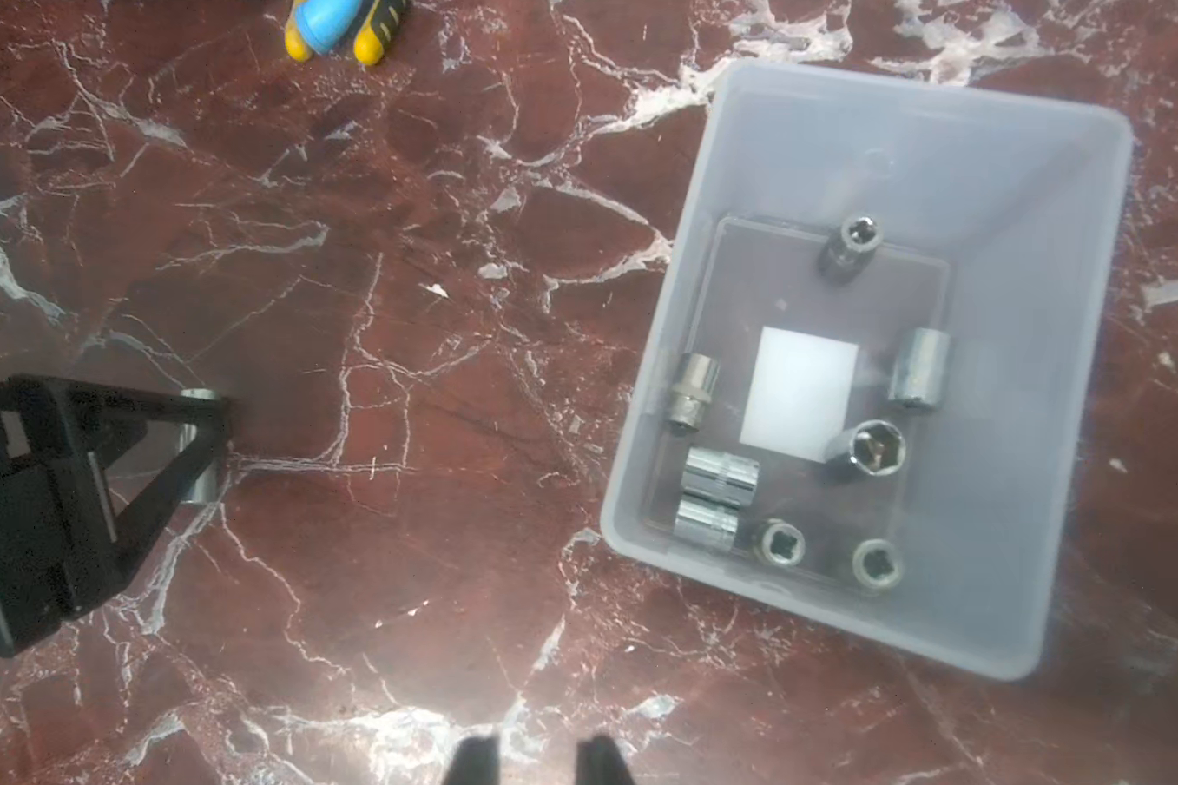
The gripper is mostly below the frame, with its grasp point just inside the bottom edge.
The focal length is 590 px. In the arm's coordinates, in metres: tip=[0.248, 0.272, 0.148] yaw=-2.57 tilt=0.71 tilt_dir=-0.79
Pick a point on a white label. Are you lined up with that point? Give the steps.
White label: pixel (799, 398)
Where the gripper would land if lowered straight down: (595, 659)
Error right in the image ≈ 0.080 m
Error up in the image ≈ 0.093 m
Image right, in the arm's axes = (cos(yaw), sin(yaw)) = (cos(-2.57), sin(-2.57)) = (-0.841, -0.541)
Image up, in the arm's axes = (-sin(yaw), cos(yaw)) = (0.541, -0.841)
Move = error right * image right + error up * image up = 0.080 * (-0.841, -0.541) + 0.093 * (0.541, -0.841) = (-0.017, -0.121) m
New position = tip + move = (0.248, 0.272) + (-0.017, -0.121) = (0.231, 0.151) m
Distance to move = sqrt((-0.017)^2 + (-0.121)^2) = 0.122 m
Lined up (within 0.02 m)? 0.122 >= 0.02, so no
